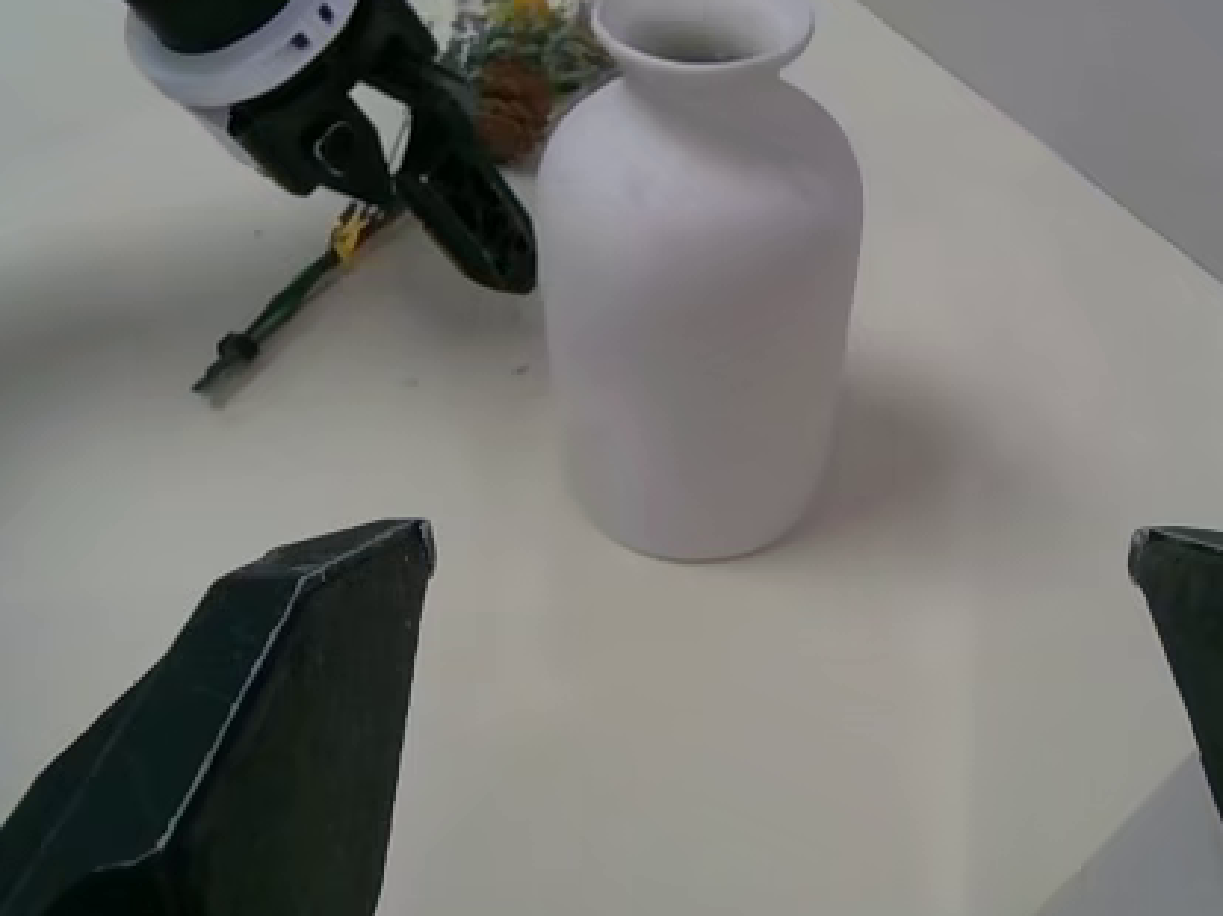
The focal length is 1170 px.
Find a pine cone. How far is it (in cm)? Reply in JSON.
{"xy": [515, 93], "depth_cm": 43.2}
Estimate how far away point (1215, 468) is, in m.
0.361
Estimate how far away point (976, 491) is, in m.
0.349
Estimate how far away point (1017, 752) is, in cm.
28.9
